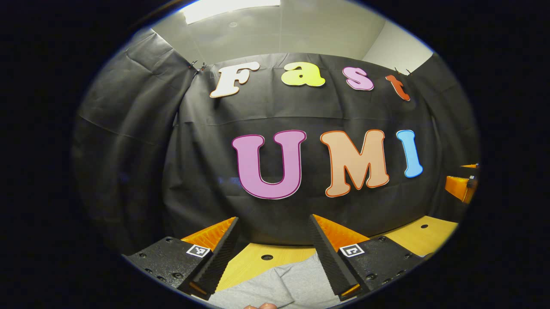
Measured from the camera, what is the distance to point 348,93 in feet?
2.001

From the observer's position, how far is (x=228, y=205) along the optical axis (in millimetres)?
586

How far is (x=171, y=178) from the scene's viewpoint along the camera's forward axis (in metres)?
0.559

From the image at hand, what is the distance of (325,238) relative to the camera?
91mm

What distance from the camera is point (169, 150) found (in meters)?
0.589

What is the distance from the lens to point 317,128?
579 mm

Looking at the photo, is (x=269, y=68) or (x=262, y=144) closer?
(x=262, y=144)

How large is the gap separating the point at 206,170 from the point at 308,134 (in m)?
0.513

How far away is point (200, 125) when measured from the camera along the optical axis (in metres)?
0.643

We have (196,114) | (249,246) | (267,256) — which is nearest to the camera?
(267,256)

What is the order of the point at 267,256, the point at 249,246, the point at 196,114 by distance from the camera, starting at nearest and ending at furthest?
the point at 267,256, the point at 249,246, the point at 196,114

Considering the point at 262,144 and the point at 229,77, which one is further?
the point at 229,77

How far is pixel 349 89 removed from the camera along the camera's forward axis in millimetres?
617

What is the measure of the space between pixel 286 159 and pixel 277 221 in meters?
0.319

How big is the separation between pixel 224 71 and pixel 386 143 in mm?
1115

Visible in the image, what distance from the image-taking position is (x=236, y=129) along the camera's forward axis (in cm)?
63.7

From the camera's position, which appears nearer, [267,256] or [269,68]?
[267,256]

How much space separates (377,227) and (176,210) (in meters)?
1.015

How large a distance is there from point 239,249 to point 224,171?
48.7cm

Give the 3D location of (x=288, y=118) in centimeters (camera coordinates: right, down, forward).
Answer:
(6.0, -20.2, 61.2)

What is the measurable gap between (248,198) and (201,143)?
15.35 inches

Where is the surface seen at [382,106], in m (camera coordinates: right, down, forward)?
(0.611, -0.325, 0.553)

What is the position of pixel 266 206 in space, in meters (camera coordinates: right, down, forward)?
(-0.037, 0.247, 0.560)
